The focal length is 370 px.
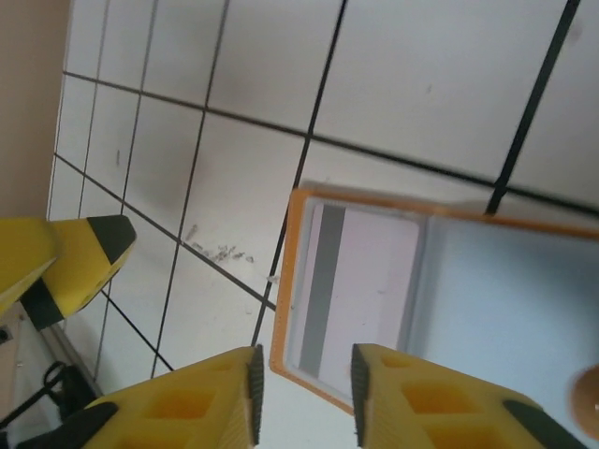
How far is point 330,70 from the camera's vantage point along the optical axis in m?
0.191

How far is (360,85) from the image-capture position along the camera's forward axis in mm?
179

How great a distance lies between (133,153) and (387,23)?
25.0 centimetres

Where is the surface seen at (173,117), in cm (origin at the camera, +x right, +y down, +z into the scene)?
(-9.8, -8.6, 28.6)

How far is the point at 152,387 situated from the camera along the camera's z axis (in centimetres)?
6.8

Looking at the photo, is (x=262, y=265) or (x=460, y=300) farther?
(x=262, y=265)

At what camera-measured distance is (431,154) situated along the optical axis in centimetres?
15.7

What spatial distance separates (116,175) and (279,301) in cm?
23.7

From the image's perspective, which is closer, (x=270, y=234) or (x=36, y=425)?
(x=270, y=234)

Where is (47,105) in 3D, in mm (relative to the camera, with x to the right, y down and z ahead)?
(-327, -160, 475)

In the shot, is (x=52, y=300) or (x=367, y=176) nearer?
(x=367, y=176)

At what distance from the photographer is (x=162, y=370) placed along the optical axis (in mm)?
300

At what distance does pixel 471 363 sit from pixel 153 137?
11.06 inches

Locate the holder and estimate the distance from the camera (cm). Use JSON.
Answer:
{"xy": [449, 281], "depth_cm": 14.2}

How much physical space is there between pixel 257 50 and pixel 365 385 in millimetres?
210

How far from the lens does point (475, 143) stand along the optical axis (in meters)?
0.146

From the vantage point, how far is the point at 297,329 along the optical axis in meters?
0.194

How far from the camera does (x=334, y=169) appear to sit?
0.190 meters
